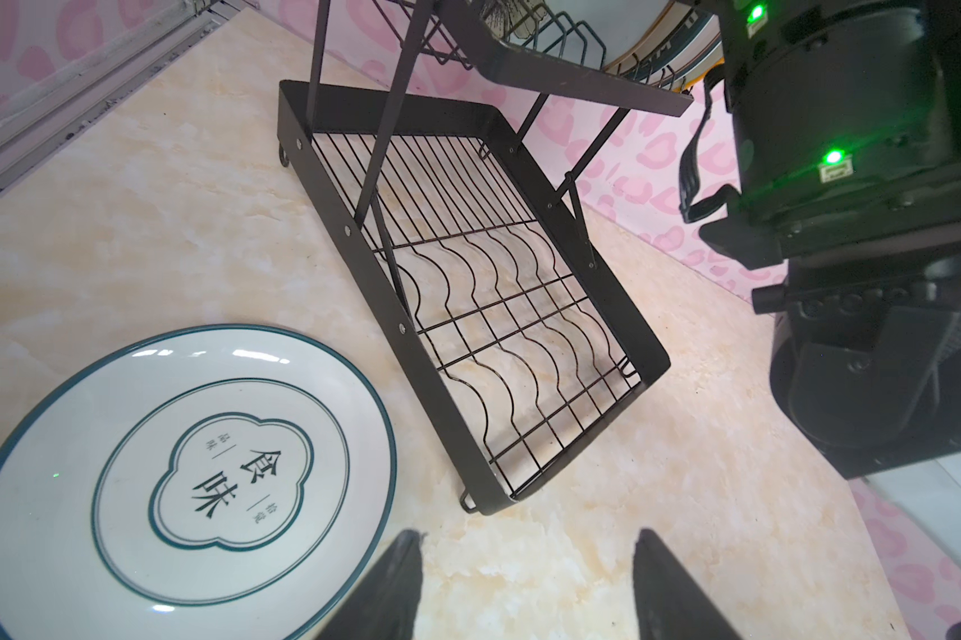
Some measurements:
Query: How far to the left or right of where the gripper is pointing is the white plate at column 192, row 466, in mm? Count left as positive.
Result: 210
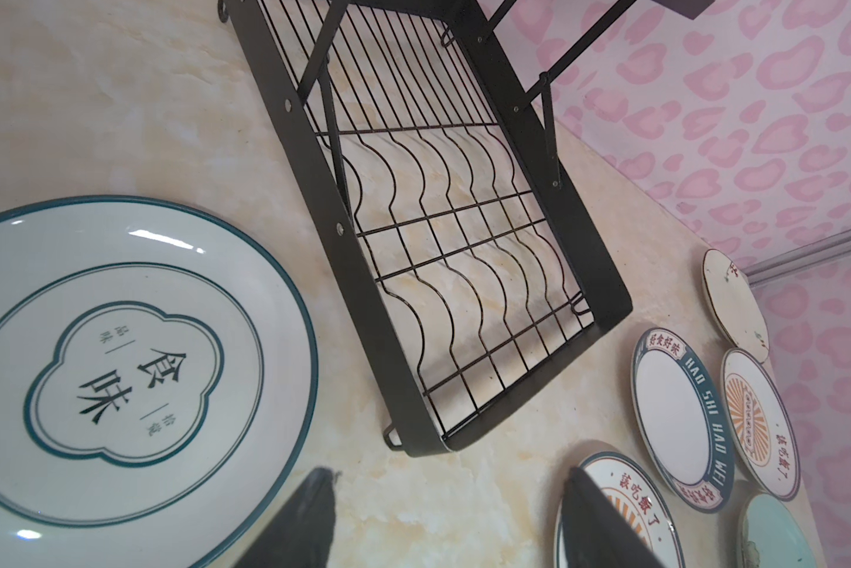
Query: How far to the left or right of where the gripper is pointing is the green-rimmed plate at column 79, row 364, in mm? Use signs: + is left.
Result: 194
